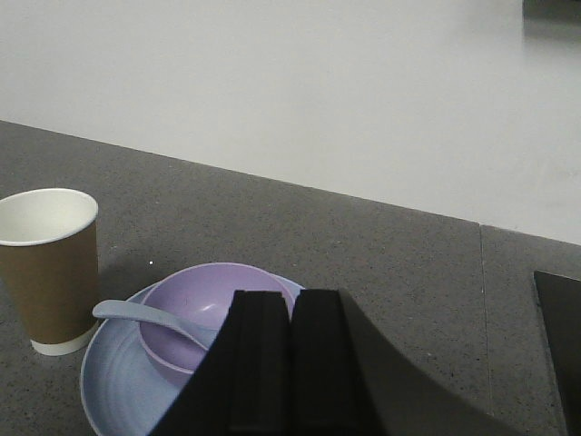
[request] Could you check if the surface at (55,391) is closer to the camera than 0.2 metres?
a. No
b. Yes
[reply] a
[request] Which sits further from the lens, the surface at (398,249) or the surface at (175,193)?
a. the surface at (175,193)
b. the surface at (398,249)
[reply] a
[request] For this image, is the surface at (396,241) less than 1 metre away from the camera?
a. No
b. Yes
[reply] b
